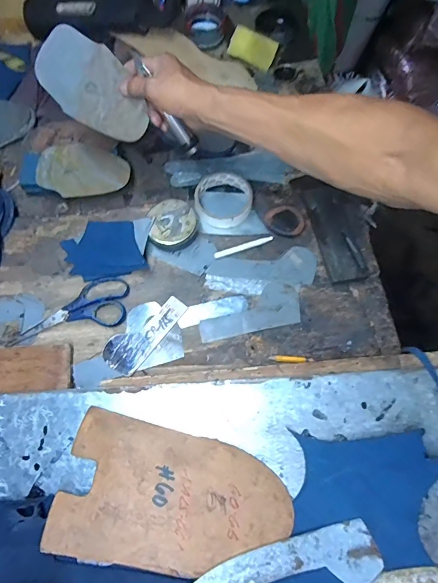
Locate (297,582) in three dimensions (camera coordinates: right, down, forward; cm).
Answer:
(7.9, 29.7, 40.3)

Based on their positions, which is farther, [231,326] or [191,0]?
[191,0]

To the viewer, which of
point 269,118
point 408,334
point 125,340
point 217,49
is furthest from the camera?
point 408,334

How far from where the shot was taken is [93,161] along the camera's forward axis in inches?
24.22

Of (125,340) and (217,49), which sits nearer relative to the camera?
(125,340)

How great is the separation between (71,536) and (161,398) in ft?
0.551

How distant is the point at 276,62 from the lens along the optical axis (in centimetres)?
73.4

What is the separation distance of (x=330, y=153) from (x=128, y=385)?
35.0cm

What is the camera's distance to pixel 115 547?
410mm

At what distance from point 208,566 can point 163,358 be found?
236 mm

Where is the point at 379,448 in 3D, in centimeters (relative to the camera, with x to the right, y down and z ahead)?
(18.0, 17.7, 44.6)

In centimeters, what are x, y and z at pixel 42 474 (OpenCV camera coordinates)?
(-20.8, 21.5, 45.7)

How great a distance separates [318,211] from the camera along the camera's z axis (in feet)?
1.901

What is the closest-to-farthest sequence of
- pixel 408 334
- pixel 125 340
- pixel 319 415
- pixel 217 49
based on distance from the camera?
pixel 319 415 → pixel 125 340 → pixel 217 49 → pixel 408 334

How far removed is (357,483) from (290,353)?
0.541ft

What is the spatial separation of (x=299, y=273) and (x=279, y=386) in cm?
16.7

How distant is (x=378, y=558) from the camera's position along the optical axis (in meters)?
0.410

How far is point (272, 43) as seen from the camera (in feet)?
2.381

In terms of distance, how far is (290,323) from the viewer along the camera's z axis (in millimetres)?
532

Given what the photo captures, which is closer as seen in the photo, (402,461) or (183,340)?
(402,461)

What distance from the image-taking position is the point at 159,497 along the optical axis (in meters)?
0.431

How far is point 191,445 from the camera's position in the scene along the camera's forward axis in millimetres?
455

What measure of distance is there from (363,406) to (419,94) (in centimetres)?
150.4
